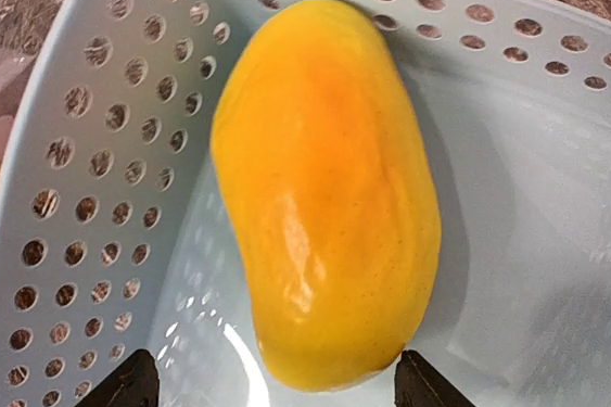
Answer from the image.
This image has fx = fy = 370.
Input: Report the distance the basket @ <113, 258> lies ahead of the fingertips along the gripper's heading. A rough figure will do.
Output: ~35 mm
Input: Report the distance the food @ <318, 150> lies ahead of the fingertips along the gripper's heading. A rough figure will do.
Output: ~13 mm
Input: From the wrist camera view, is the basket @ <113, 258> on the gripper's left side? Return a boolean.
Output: true
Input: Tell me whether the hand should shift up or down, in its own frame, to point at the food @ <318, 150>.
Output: up
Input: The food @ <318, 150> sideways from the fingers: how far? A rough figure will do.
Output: 9 mm right
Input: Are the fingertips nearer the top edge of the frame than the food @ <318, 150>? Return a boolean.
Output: false
